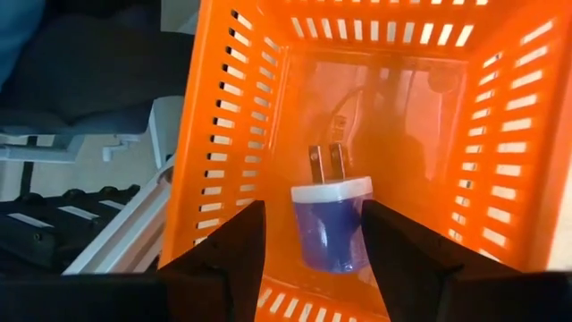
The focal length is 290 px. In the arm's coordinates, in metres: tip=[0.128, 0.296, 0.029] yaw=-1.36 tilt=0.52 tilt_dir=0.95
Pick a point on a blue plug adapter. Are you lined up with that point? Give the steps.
Blue plug adapter: at (330, 223)
Going straight down, the gripper lands at: (330, 207)
Error right in the image ≈ 0.000 m
Error up in the image ≈ -0.007 m
Image right, in the arm's axes = (cos(yaw), sin(yaw)) = (cos(-1.36), sin(-1.36)) = (0.209, -0.978)
Image up, in the arm's axes = (-sin(yaw), cos(yaw)) = (0.978, 0.209)
Move = error right × image right + error up × image up = 0.000 × (0.209, -0.978) + (-0.007) × (0.978, 0.209) = (-0.007, -0.001) m
Goal = tip + move = (0.128, 0.296) + (-0.007, -0.001) = (0.121, 0.295) m
Length of the move = √((-0.007)² + (-0.001)²) = 0.007 m
Lined up (within 0.02 m)? 0.007 < 0.02, so yes
